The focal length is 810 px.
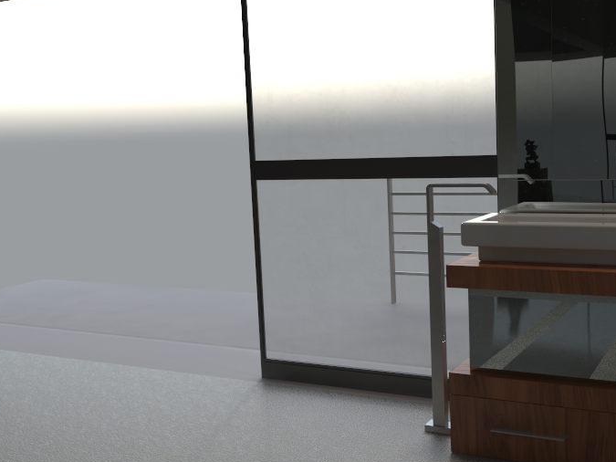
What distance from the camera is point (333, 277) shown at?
6459mm

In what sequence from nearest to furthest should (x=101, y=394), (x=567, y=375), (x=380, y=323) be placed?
(x=567, y=375) < (x=101, y=394) < (x=380, y=323)

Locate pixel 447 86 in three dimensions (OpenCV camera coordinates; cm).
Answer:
(103, -107, 591)

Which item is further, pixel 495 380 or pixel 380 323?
pixel 380 323

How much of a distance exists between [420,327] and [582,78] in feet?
21.0

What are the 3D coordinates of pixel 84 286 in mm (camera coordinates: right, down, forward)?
(-1895, 470, 7043)

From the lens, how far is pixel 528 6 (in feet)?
10.1

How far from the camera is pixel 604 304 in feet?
8.77

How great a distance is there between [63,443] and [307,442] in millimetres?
995

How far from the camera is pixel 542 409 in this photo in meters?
2.78

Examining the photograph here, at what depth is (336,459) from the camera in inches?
118

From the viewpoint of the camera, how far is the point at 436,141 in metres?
6.00

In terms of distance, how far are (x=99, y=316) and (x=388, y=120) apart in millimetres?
2549

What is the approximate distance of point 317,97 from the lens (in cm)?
649

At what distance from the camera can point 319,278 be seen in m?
6.40

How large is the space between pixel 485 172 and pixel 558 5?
2.37ft

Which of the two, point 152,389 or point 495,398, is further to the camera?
point 152,389

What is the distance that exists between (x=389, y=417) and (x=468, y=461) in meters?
0.56

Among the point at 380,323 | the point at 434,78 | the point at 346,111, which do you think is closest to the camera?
the point at 434,78

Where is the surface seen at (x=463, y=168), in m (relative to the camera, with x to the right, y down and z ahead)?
(0.66, -0.27, 3.40)

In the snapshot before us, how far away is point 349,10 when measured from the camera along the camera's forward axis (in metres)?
6.37

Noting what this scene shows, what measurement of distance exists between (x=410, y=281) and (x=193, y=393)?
8.31 ft

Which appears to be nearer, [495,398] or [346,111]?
[495,398]
